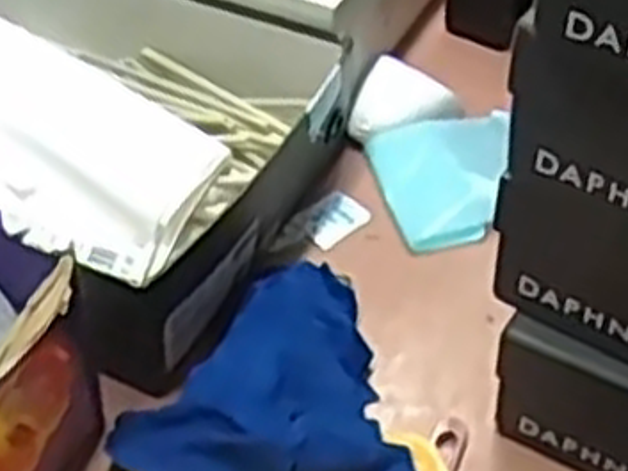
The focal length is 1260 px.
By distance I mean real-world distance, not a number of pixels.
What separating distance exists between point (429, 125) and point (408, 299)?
150 millimetres

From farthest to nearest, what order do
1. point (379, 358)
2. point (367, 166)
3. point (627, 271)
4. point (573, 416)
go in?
point (367, 166), point (379, 358), point (573, 416), point (627, 271)

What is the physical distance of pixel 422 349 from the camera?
0.76 meters

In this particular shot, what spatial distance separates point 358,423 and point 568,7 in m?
0.29

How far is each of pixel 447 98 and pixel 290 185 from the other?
12.7 centimetres

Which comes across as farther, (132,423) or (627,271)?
(132,423)

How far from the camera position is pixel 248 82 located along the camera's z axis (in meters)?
0.89

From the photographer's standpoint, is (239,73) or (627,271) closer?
(627,271)

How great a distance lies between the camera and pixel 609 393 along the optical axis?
654 mm

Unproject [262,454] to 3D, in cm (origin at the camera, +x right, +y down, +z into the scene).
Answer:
(-2.7, 11.6, 67.3)

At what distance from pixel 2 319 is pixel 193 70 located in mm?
290

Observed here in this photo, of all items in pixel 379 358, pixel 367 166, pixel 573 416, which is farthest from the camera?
pixel 367 166

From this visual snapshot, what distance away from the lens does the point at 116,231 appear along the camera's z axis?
2.638 feet

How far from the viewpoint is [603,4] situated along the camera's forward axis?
482 millimetres

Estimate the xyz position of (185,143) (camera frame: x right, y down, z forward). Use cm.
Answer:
(-8.3, -6.0, 81.4)

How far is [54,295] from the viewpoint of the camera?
2.012 ft

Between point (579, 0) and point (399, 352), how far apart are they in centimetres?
31.9

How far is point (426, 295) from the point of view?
0.80 m

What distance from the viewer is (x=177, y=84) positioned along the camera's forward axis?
0.90 metres

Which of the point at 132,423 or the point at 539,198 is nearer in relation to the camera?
the point at 539,198

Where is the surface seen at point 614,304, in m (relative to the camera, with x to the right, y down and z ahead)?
(0.146, 0.034, 0.621)

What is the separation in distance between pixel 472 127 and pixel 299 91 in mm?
123

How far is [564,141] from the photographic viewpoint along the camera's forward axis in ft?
1.85
